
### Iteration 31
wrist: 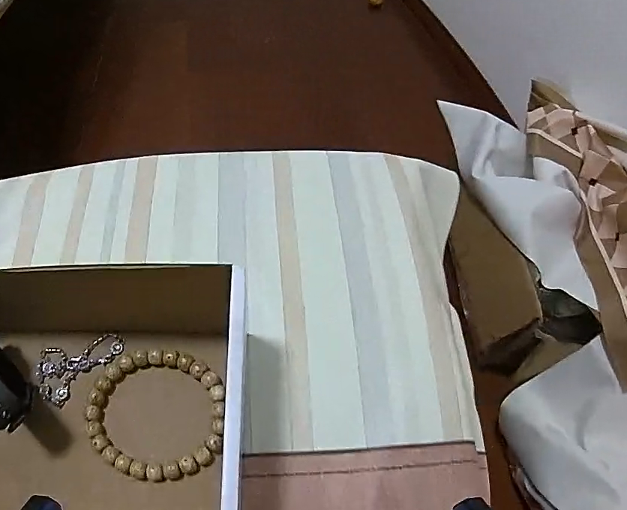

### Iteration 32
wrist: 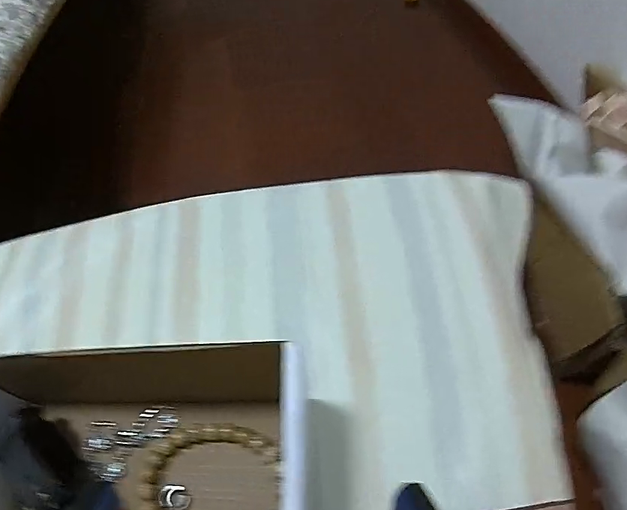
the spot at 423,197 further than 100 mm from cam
yes

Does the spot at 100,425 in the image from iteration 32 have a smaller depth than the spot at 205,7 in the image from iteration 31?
yes

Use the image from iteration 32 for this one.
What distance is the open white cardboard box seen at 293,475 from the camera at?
140 mm

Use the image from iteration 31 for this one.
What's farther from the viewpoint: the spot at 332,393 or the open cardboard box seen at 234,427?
the spot at 332,393

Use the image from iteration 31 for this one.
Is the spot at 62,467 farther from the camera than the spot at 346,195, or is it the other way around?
the spot at 346,195

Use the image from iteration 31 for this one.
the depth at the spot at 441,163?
1018 mm

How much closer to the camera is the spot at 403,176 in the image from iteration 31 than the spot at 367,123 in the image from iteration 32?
673 mm

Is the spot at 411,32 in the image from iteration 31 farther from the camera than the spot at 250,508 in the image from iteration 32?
yes

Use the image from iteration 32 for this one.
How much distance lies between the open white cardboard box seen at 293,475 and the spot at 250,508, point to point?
76 mm

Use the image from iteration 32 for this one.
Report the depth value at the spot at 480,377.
228 mm

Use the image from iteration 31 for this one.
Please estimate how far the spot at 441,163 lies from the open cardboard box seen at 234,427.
958 mm

